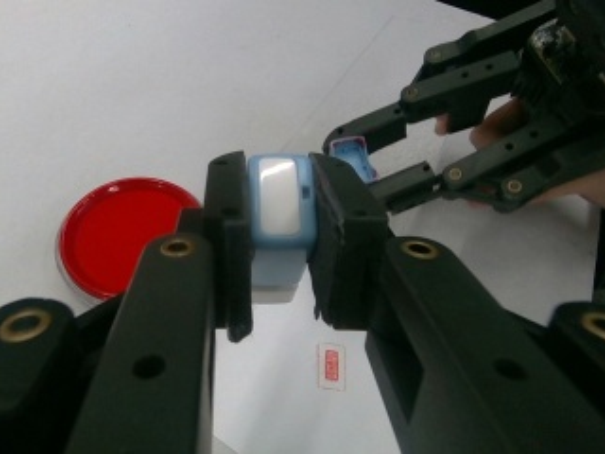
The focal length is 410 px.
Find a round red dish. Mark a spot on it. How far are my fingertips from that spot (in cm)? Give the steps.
Where the fingertips would meet: pixel (266, 209), depth ≈ 10.8 cm
Round red dish: pixel (125, 212), depth ≈ 22.1 cm
Ahead = object depth - fingertip depth = 22.1 - 10.8 = 11.3 cm
Right of the fingertips ≈ -7.1 cm
Down from the fingertips ≈ -0.3 cm
Straight-line distance = √(ahead² + right² + down²) = √(11.3² + (-7.1)² + (-0.3)²) = 13.3 cm
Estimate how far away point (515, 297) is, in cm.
22.7
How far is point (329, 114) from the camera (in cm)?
30.1
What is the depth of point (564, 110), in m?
0.161
